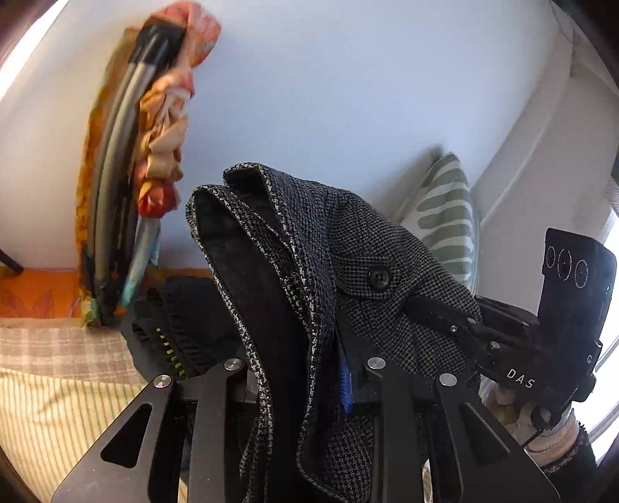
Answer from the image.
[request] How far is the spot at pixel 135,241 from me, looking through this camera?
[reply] ~17.7 centimeters
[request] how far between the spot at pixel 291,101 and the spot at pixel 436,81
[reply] ~28.4 centimeters
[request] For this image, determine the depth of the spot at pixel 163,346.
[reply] ~14.0 centimeters
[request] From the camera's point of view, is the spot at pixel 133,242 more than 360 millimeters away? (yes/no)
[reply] no
